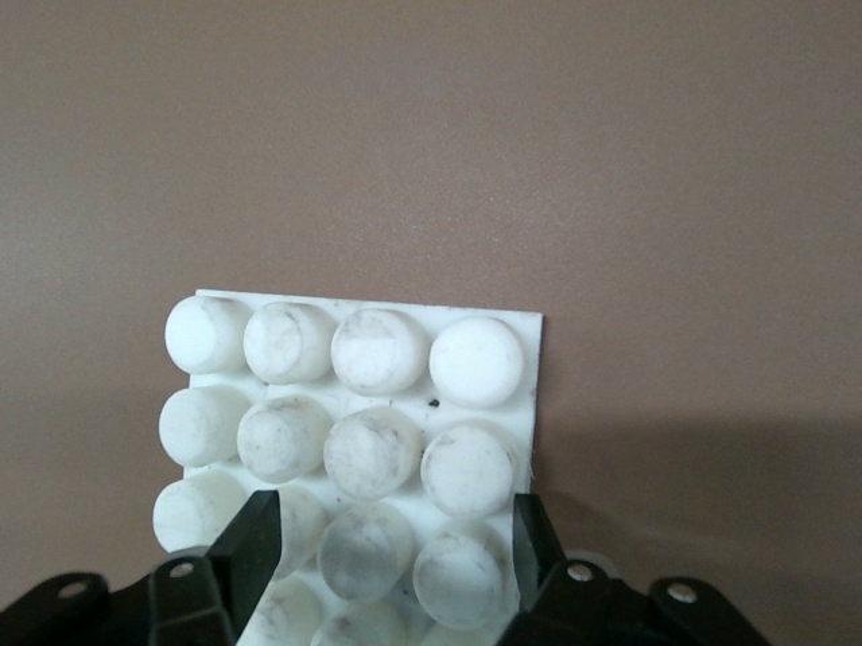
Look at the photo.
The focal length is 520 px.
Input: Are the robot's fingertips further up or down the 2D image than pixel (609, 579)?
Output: up
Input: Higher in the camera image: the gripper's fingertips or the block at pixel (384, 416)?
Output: the block at pixel (384, 416)
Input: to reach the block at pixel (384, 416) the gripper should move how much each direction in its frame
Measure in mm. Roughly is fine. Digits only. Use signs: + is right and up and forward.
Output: -4, +34, -9
